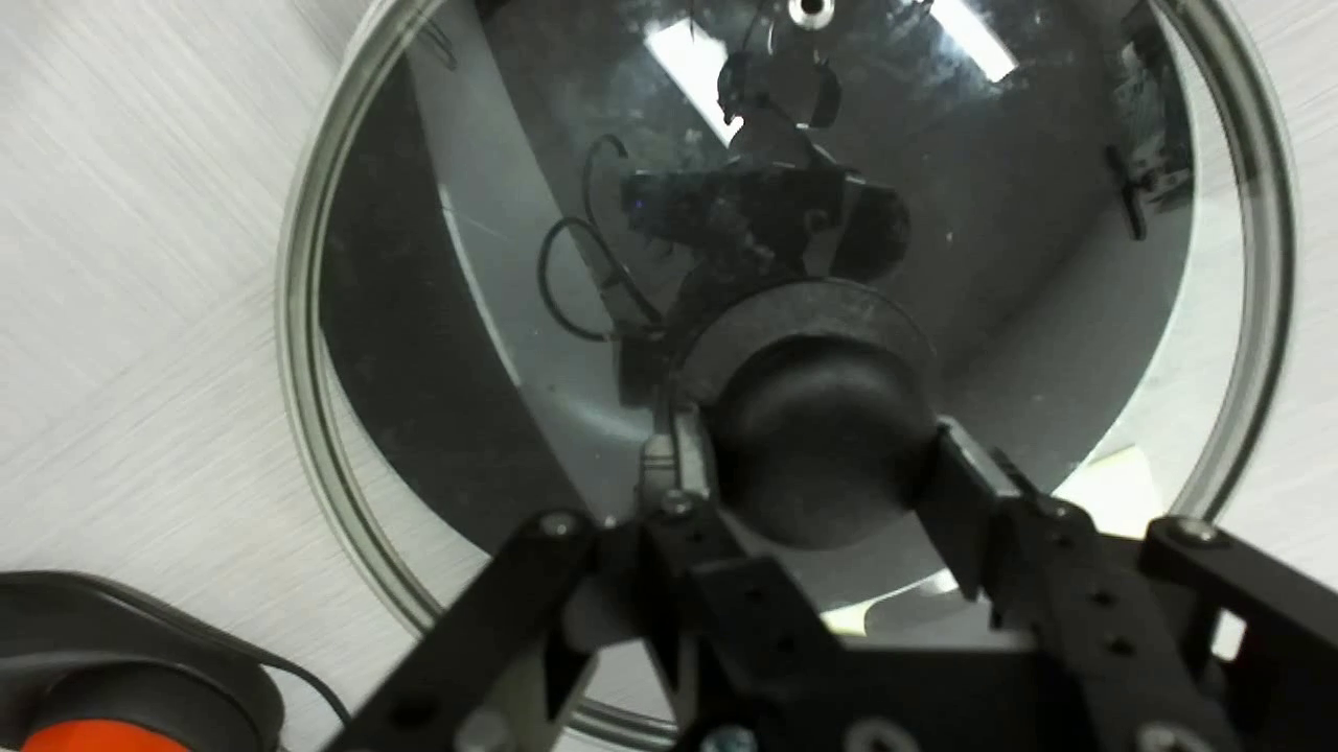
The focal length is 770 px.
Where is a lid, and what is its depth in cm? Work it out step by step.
Position in the image: (633, 186)
Opposite edges: (280, 314), (1286, 314)
Apparent size = 1286 − 280 = 1006 px
Real size ≈ 25.6 cm
Distance = focal length × real size ÷ apparent size = 770 × 25.6 ÷ 1006 = 19.6 cm
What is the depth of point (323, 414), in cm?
20.8
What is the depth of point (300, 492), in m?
0.383
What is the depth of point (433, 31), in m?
0.182
